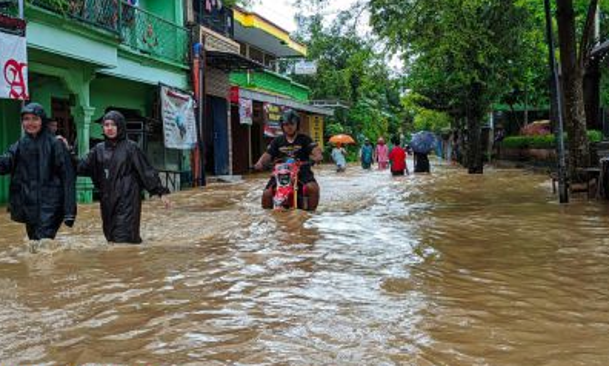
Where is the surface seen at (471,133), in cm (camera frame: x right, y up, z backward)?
(674, 202, -2613)

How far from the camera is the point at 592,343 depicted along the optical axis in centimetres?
353

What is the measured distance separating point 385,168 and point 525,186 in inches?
583

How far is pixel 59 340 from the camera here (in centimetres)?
370

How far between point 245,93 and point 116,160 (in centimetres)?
1818

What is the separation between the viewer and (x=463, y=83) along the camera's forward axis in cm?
2415

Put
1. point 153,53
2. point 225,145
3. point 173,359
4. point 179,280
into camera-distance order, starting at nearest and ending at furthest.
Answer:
point 173,359 → point 179,280 → point 153,53 → point 225,145

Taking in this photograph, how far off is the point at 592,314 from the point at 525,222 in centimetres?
516

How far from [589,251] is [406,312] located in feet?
10.5

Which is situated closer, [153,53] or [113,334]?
[113,334]

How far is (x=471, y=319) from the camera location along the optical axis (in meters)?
4.06

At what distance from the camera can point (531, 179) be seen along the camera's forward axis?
1967 cm

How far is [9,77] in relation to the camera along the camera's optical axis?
10266 millimetres

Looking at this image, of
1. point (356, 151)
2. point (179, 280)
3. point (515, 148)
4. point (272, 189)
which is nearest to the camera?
point (179, 280)

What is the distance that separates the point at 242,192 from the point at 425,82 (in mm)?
13411

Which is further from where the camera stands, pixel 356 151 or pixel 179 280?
pixel 356 151

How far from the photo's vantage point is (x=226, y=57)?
20395mm

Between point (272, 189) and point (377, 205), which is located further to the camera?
point (377, 205)

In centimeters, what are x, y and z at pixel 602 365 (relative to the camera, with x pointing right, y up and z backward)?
(146, -89, -319)

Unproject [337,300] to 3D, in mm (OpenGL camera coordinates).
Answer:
(232, -825, -4561)

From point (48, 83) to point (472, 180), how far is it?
12.6 m

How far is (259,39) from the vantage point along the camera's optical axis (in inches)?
1148

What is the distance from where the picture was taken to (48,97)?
15.0m
